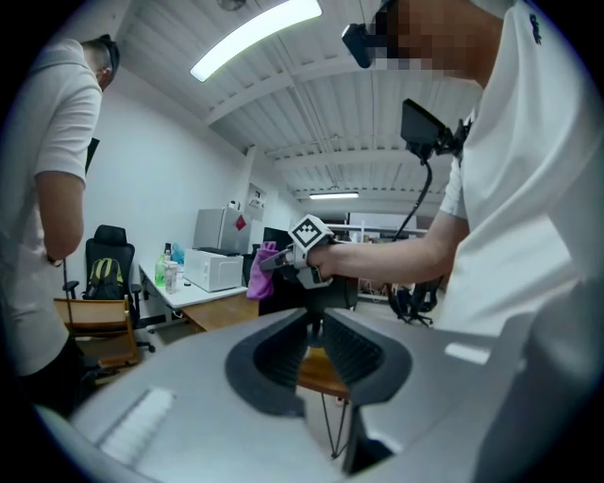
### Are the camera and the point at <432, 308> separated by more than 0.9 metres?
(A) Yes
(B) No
A

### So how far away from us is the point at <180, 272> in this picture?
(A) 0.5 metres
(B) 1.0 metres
B

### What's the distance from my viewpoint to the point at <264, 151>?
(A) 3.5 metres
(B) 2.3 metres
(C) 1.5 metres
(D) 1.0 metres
B

